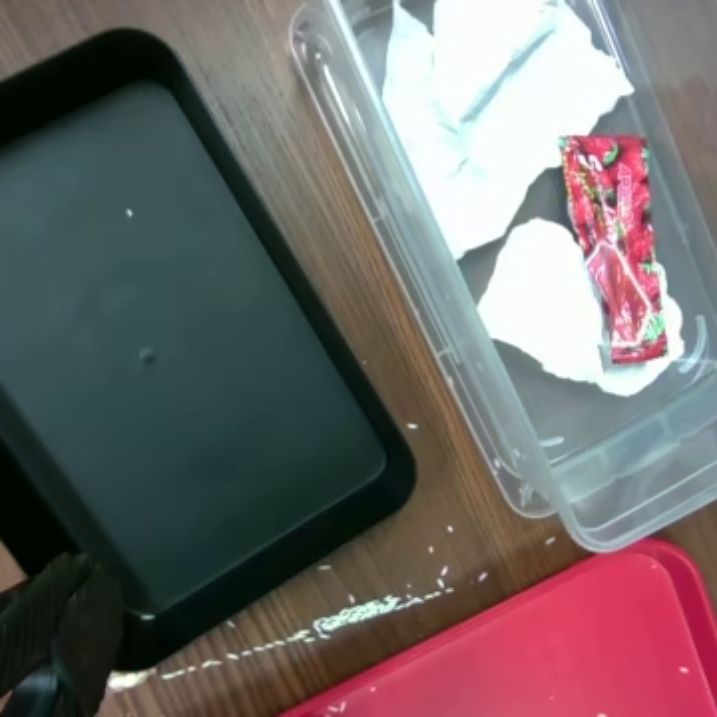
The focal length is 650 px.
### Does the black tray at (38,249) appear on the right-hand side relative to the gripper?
no

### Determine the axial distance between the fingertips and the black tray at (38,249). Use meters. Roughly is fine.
0.25 m.

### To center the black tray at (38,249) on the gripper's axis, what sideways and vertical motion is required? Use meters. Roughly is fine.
Left: 0.20 m and down: 0.02 m.

